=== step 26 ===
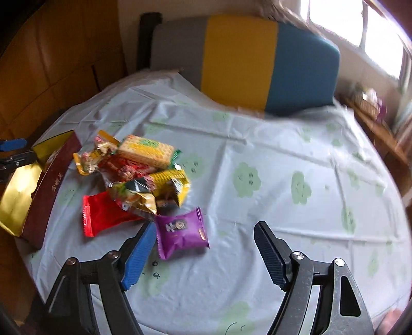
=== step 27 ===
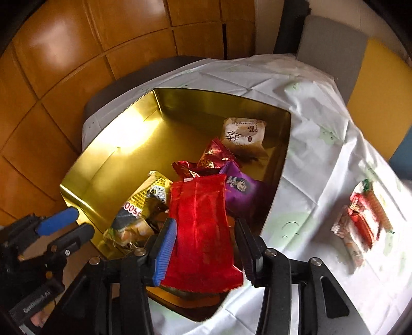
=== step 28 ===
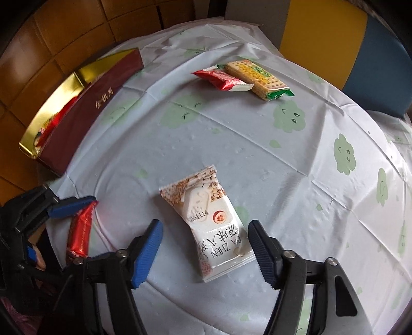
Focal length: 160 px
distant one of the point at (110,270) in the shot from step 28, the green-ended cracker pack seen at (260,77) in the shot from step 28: The green-ended cracker pack seen at (260,77) in the shot from step 28
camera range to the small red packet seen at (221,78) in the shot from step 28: 16.3 cm
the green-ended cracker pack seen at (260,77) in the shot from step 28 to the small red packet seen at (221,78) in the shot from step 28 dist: 5.6 cm
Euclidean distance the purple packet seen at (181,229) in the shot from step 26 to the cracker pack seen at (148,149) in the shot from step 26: 13.7 cm
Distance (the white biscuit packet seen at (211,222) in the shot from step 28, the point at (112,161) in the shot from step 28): 12.8 cm
